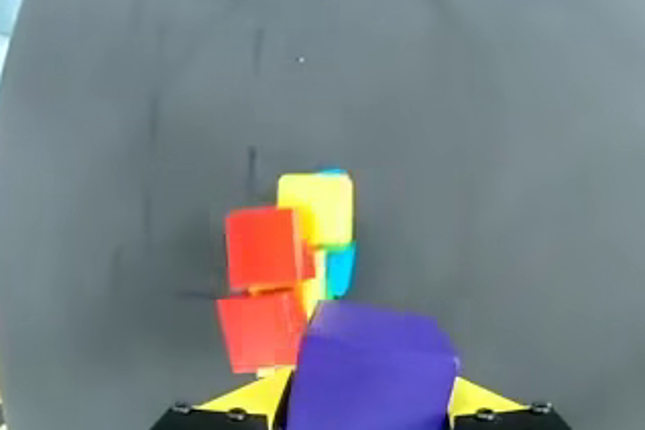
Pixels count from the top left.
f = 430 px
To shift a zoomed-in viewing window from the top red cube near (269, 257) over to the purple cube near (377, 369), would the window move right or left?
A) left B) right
B

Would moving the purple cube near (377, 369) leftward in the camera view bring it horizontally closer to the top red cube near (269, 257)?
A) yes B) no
A

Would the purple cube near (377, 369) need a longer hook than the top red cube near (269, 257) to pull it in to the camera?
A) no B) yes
A

